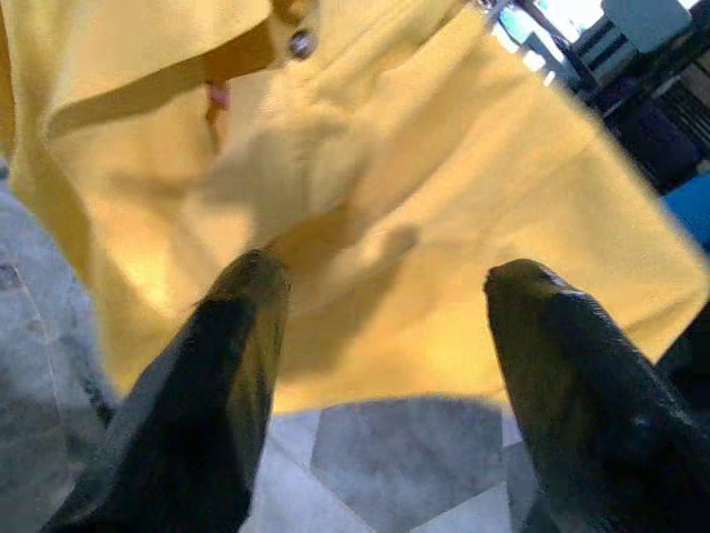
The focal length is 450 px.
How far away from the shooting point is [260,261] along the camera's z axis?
0.095 m

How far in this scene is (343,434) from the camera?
0.912 m

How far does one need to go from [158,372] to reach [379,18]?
101 millimetres

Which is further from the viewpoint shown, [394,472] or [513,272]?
[394,472]

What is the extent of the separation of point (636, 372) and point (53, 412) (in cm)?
85.7

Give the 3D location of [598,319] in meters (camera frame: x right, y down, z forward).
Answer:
(0.039, 0.009, 0.071)

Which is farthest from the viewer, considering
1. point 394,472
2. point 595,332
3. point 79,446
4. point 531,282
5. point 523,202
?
point 394,472

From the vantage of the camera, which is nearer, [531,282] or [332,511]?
[531,282]

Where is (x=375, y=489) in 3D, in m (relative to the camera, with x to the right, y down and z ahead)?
(0.041, 0.446, 0.883)

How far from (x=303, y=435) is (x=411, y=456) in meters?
0.236

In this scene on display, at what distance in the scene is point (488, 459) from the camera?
1013mm

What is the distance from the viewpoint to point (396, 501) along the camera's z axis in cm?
88.5

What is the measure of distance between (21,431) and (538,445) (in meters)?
0.840

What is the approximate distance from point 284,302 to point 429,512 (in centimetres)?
95.2

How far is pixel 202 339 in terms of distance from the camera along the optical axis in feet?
0.215

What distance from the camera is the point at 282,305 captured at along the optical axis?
0.317ft

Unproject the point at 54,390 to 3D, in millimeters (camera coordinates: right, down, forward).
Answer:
(-483, 207, 725)

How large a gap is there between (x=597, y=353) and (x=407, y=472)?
37.66 inches

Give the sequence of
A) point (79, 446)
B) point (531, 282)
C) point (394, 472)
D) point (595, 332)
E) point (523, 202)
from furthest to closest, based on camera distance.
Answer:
point (394, 472) → point (79, 446) → point (523, 202) → point (531, 282) → point (595, 332)

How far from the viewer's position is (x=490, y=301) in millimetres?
103

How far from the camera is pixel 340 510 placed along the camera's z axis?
84.2 cm

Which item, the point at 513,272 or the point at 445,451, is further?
the point at 445,451

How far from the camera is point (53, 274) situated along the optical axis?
80.5 centimetres
